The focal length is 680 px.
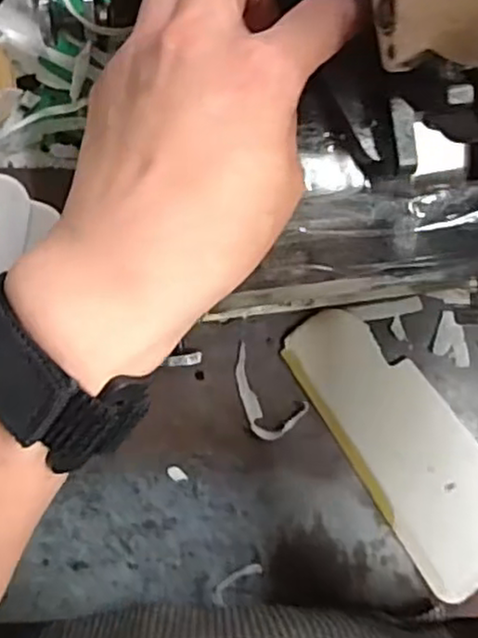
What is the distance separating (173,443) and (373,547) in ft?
0.43

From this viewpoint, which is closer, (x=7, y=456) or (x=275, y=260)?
(x=7, y=456)

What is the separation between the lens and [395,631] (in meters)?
0.41

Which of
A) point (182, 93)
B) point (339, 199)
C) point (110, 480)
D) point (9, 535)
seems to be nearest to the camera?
point (182, 93)

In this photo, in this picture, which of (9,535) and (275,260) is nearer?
(9,535)

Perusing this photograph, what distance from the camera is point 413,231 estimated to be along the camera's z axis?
27.7cm

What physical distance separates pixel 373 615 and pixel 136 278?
306 mm

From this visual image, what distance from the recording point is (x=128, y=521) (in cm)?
40.5

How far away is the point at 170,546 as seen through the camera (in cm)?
41.0

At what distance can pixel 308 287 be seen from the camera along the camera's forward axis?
15.12 inches

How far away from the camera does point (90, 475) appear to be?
0.40 meters

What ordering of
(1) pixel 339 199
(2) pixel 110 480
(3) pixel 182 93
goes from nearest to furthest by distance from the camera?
1. (3) pixel 182 93
2. (1) pixel 339 199
3. (2) pixel 110 480

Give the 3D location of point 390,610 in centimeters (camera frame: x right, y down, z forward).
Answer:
(8.2, 15.9, 42.9)

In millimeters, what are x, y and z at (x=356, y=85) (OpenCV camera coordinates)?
(44, -87, 247)

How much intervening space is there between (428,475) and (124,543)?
0.18m

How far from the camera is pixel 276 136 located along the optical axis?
0.626ft

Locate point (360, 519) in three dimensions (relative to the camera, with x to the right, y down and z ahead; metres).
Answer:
(0.067, 0.111, 0.426)

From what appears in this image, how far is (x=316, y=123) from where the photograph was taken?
0.26 metres

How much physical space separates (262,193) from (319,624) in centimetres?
29.2

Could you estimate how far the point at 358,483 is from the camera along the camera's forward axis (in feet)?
1.38

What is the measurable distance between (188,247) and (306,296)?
205mm

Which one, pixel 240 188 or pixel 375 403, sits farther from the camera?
pixel 375 403

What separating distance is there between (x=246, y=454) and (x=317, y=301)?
9.7 cm
